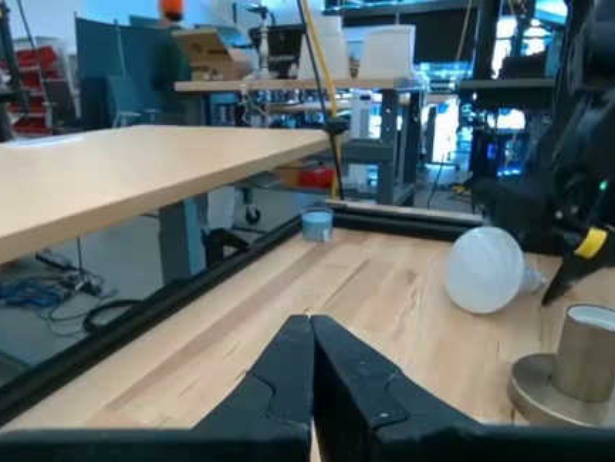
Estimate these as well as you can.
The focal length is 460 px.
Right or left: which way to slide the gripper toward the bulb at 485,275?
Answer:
right
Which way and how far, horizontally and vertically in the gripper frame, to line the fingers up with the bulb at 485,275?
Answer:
21.5cm right, 12.6cm down
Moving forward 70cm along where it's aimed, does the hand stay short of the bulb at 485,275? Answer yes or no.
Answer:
No
